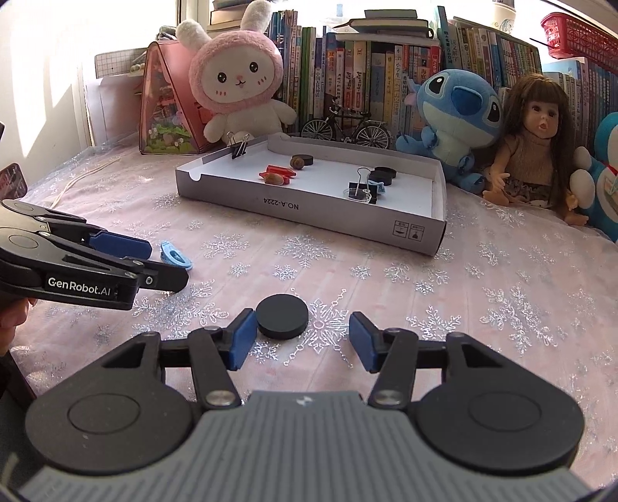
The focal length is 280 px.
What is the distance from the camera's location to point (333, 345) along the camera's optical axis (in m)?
0.164

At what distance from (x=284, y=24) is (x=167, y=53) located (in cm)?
23.7

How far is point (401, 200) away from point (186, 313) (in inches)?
10.62

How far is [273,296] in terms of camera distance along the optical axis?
0.604 ft

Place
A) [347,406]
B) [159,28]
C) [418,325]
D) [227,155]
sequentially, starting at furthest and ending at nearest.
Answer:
[159,28] > [227,155] > [418,325] > [347,406]

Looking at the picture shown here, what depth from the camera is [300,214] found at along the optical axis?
0.893 ft

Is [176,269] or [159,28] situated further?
[159,28]

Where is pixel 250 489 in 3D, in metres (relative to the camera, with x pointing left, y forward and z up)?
(0.009, 0.032, -0.038)

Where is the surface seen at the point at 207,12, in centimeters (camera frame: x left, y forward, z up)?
(32.3, 67.6, 76.9)

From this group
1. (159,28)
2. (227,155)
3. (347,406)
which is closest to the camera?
(347,406)

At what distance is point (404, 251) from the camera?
0.245 meters

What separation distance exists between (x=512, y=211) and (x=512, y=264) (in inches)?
5.43

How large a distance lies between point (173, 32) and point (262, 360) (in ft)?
2.865

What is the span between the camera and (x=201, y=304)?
18.7 centimetres

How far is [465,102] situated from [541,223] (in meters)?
0.203

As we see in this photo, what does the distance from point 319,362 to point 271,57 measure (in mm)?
464

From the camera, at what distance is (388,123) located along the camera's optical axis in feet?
1.768

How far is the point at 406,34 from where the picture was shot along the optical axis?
0.415 meters

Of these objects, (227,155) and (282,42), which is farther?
(282,42)

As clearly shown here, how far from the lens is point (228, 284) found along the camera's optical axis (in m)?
0.206

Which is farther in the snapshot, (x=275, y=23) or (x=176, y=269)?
(x=275, y=23)

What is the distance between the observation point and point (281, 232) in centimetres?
26.7

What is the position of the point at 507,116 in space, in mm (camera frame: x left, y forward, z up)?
(-310, 328, 199)
